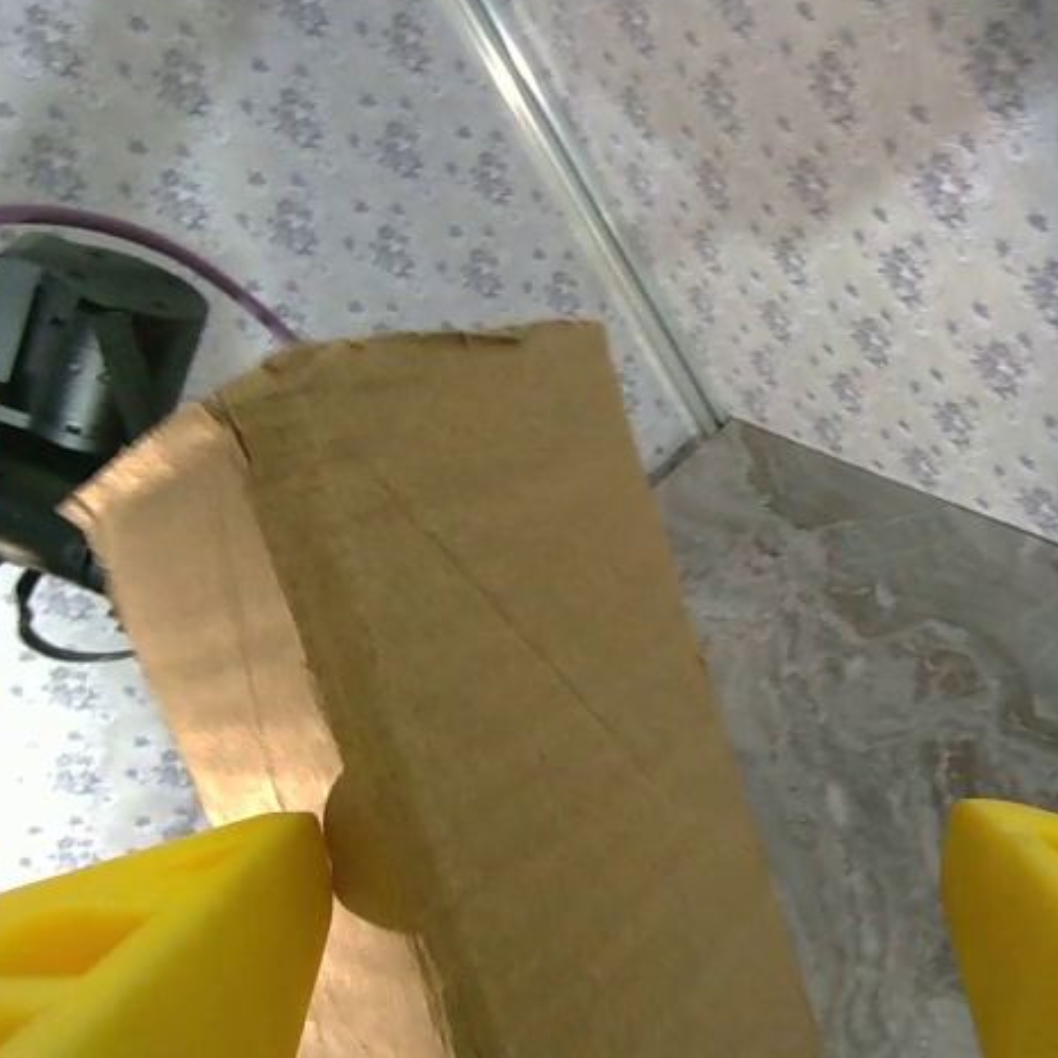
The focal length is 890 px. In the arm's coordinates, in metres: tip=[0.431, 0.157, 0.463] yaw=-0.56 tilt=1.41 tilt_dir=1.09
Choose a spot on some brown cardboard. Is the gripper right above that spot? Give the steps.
Brown cardboard: pixel (387, 558)
Where the gripper would land: below the picture
Gap right in the picture: about -0.008 m
Gap up in the picture: about 0.010 m
Picture right, in the arm's axes = (cos(yaw), sin(yaw)) = (cos(-0.56), sin(-0.56)) = (0.847, -0.531)
Picture up, in the arm's axes = (-sin(yaw), cos(yaw)) = (0.531, 0.847)
Move = gap right * picture right + gap up * picture up = -0.008 * (0.847, -0.531) + 0.010 * (0.531, 0.847) = (-0.001, 0.013) m
Goal = tip + move = (0.431, 0.157) + (-0.001, 0.013) = (0.430, 0.170) m
Length of the move = sqrt((-0.001)^2 + 0.013^2) = 0.013 m
Lined up (within 0.02 m)? 0.013 < 0.02, so yes
